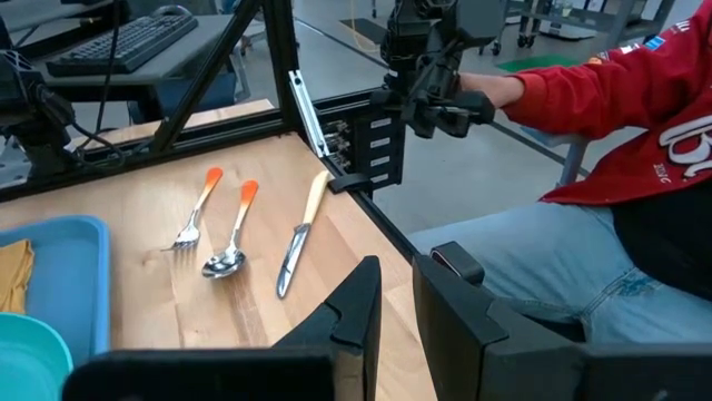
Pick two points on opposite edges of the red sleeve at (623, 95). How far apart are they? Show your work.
Actual size ≈ 12.0 cm
Edge pixels: (606, 52), (635, 124)
Apparent size = sqrt((635 - 606)^2 + (124 - 52)^2) = 78 px
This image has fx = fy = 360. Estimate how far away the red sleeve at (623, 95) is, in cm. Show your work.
Distance from the camera = focal length * actual size / apparent size = 360 * 12.0 / 78 = 55.4 cm
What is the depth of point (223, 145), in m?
0.585
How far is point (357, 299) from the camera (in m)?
0.076
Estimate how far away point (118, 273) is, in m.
0.380
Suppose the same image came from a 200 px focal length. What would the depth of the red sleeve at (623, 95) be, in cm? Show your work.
Distance from the camera = focal length * actual size / apparent size = 200 * 12.0 / 78 = 30.8 cm
